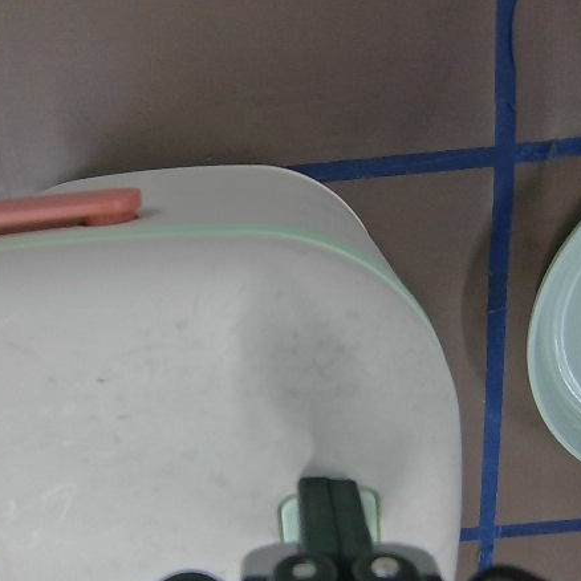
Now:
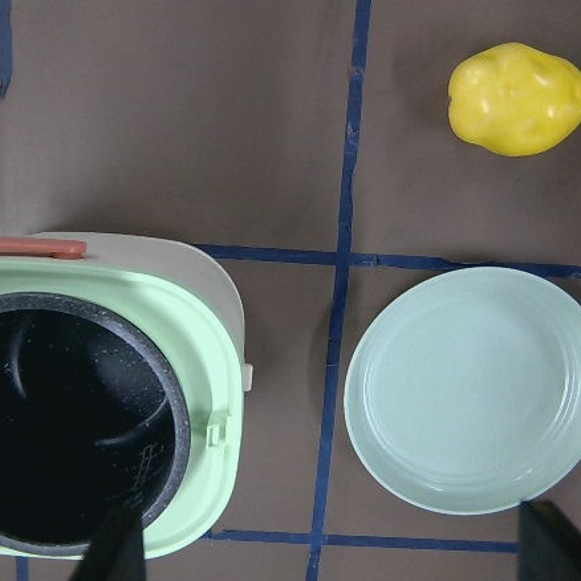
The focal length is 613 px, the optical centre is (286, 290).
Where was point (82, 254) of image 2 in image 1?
[136, 210]
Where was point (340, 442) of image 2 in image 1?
[512, 410]
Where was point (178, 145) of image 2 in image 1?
[239, 16]
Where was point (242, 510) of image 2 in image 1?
hidden
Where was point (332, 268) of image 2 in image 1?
[488, 171]
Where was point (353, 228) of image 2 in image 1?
[518, 106]
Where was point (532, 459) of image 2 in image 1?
out of view
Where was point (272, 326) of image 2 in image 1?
[408, 269]
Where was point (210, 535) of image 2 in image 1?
hidden
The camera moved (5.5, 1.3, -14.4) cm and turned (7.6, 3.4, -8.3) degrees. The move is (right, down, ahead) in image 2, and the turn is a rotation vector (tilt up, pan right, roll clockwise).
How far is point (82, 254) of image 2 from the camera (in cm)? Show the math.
In image 1: (136, 210)
Lens distortion: small
Corrected for the turn = (136, 210) rotated by (-7.6, -3.4, 8.3) degrees = (106, 267)
Disparity in x = 106 - 82 = 24 px
Pixels from centre = 106 - 286 = -180 px
Depth = (focal length * move right - pixels from centre * move ahead) / disparity = (613 * 5.5 - (-180) * (-14.4)) / 24 = (3371.5 - 2592) / 24 = 779.5 / 24 = 32.5 cm
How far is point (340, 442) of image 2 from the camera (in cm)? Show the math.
In image 1: (512, 410)
Lens distortion: small
Corrected for the turn = (512, 410) rotated by (-7.6, -3.4, 8.3) degrees = (454, 524)
Disparity in x = 454 - 340 = 114 px
Pixels from centre = 454 - 286 = 168 px
Depth = (focal length * move right - pixels from centre * move ahead) / disparity = (613 * 5.5 - 168 * (-14.4)) / 114 = (3371.5 - (-2419.2)) / 114 = 5790.7 / 114 = 50.8 cm
